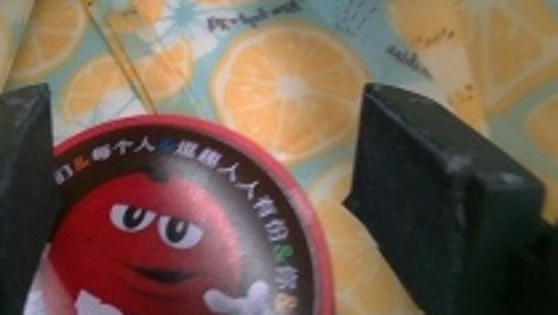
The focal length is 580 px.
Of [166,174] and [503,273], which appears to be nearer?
[503,273]

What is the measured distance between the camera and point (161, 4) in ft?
0.690

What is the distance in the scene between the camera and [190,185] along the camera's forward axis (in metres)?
0.103

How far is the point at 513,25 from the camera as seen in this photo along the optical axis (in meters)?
0.111

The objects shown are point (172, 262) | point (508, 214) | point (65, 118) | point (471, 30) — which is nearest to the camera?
point (508, 214)

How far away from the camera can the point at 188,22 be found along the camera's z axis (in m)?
0.206

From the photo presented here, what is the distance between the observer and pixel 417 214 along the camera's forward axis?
88mm

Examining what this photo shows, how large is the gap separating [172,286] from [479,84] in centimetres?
7.1

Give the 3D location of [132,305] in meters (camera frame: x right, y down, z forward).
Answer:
(-0.024, 0.024, 0.094)

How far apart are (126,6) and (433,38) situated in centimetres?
10.9

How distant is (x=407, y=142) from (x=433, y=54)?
3.63 inches

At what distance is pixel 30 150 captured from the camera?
0.075 metres

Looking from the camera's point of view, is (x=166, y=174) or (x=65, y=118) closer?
(x=166, y=174)

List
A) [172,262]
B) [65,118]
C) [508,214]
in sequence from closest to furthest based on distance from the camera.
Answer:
[508,214] < [172,262] < [65,118]

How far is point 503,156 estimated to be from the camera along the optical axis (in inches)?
3.19

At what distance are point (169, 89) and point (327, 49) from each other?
2.16 inches

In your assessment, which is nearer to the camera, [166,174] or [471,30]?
[166,174]

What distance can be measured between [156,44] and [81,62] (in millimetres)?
29

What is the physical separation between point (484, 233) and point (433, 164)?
0.036 ft

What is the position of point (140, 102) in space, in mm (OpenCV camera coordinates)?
(-47, -19, 193)

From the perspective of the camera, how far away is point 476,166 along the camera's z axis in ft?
0.257

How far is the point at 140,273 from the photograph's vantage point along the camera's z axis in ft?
0.315

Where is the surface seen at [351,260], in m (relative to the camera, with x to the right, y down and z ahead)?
(0.019, 0.028, 0.170)
